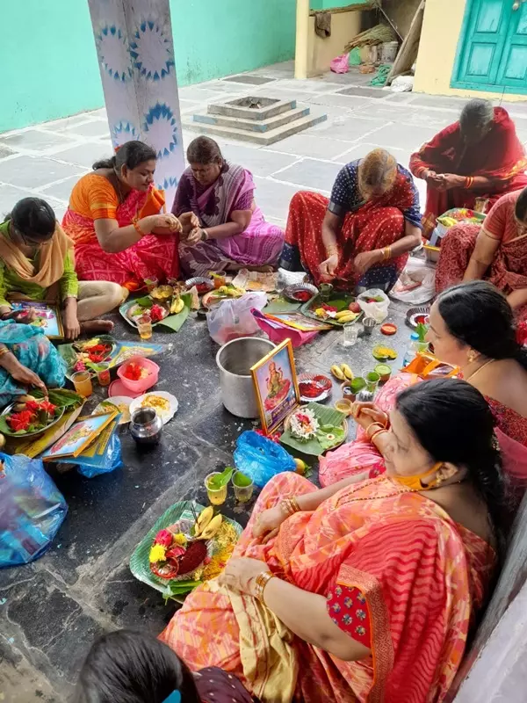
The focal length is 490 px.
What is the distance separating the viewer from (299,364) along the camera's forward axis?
3471mm

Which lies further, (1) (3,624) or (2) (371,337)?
(2) (371,337)

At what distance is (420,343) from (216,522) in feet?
6.14

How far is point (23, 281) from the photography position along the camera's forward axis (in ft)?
11.1

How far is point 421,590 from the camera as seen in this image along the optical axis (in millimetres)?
1160

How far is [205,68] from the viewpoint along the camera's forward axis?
12.7 meters

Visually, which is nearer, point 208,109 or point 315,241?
point 315,241

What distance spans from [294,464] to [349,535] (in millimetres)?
1185

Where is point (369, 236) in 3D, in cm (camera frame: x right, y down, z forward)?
(85, -92, 394)

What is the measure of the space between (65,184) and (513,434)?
664cm

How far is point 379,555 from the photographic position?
47.8 inches

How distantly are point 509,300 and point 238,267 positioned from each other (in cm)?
231

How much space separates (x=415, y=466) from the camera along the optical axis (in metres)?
1.38

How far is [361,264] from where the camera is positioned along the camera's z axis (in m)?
3.88

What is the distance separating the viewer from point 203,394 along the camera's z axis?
323 centimetres

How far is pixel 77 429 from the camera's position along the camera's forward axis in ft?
8.73

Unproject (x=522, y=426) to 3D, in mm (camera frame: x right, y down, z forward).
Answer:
(996, 289, 1893)

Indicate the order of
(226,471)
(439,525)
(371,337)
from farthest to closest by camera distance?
1. (371,337)
2. (226,471)
3. (439,525)

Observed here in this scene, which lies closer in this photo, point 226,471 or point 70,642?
point 70,642

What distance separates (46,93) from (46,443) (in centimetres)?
928

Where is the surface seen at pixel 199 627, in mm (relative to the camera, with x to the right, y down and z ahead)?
(-207, 899, 1600)

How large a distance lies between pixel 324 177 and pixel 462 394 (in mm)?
5935

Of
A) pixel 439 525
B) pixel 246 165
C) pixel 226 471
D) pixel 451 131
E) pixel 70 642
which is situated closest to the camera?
pixel 439 525
